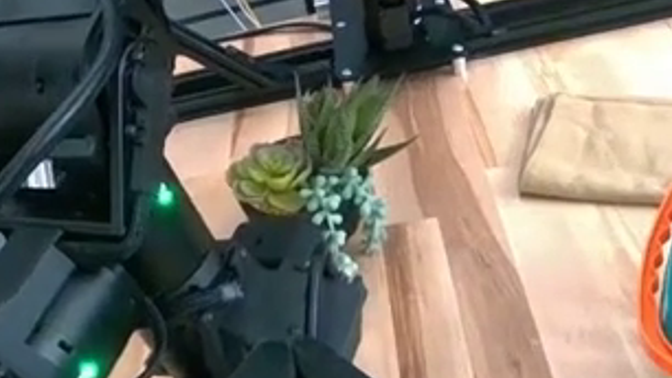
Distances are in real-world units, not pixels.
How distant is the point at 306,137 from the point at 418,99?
0.201 meters

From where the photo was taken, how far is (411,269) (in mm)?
531

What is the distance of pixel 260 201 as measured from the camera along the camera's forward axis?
52.2 centimetres

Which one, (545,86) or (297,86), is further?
(297,86)

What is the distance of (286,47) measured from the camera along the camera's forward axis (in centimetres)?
83.2

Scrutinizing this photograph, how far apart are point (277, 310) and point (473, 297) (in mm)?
238

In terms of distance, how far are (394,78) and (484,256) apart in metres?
0.261

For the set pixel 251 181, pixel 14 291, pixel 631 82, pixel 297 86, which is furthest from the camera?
pixel 297 86

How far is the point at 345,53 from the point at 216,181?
192mm

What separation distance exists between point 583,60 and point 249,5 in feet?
7.435

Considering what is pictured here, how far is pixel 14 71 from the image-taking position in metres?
0.235

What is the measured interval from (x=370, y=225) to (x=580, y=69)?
281 mm

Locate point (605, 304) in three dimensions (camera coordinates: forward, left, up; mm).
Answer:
(475, -167, -74)

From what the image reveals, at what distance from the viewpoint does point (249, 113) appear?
747 mm

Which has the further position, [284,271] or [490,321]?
[490,321]

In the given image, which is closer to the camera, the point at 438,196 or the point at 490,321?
the point at 490,321

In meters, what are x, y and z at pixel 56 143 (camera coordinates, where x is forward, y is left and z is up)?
(0.227, 0.093, 0.015)

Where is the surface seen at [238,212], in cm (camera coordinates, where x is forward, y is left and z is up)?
(62.2, 8.7, -2.0)

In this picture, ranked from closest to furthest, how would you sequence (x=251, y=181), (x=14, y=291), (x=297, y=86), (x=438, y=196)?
(x=14, y=291)
(x=251, y=181)
(x=438, y=196)
(x=297, y=86)

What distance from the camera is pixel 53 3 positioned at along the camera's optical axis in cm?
24.3

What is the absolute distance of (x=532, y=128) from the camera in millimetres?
618

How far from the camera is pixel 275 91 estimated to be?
74.5 centimetres

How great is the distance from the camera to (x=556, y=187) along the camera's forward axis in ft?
1.834
